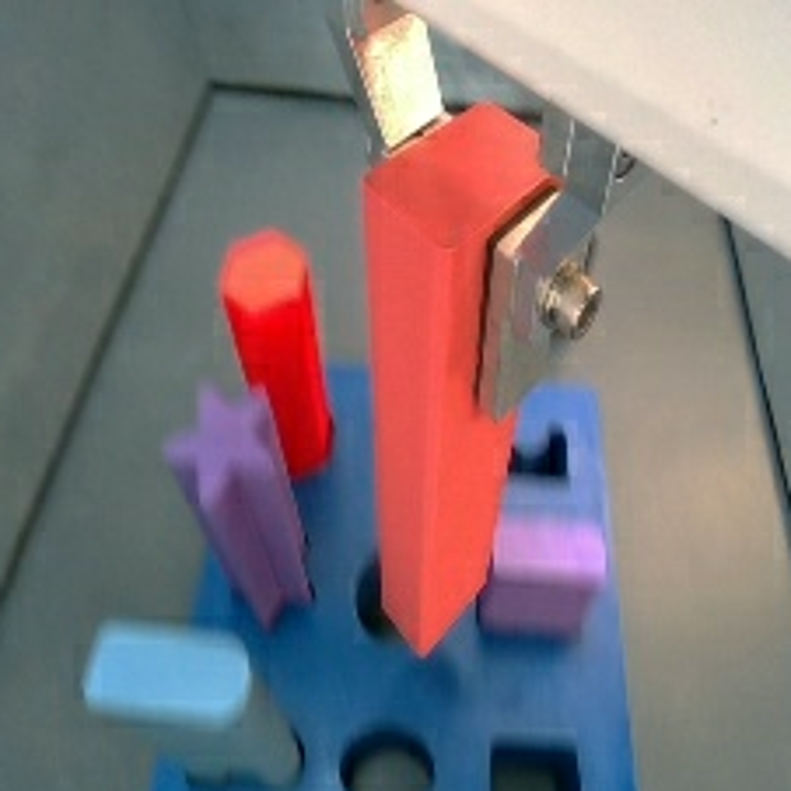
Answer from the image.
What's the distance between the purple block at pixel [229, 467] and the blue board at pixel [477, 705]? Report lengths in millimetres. 150mm.
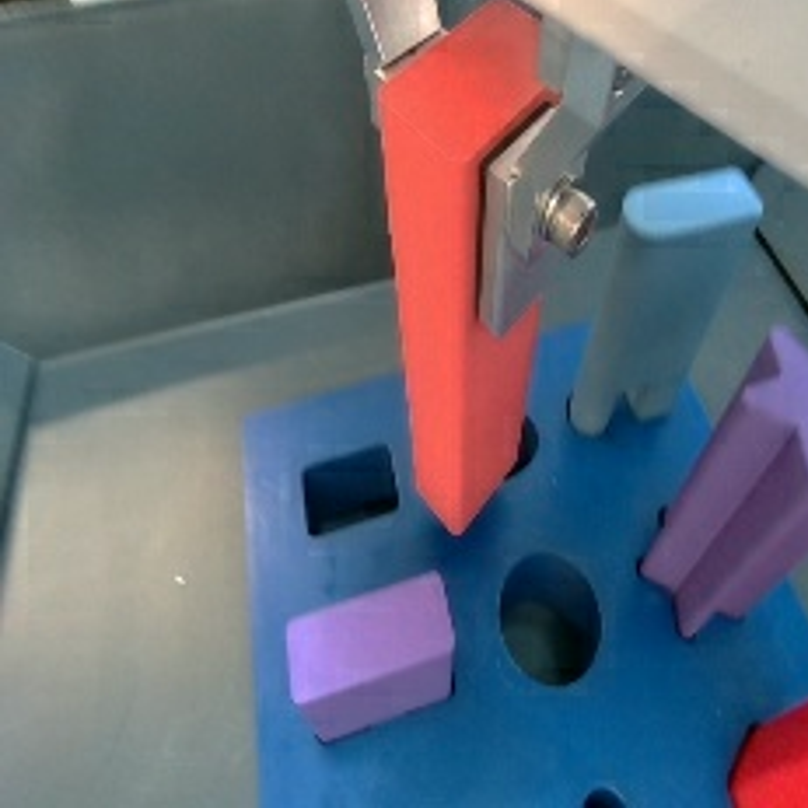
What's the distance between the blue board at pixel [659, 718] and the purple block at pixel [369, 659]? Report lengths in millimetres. 121mm.
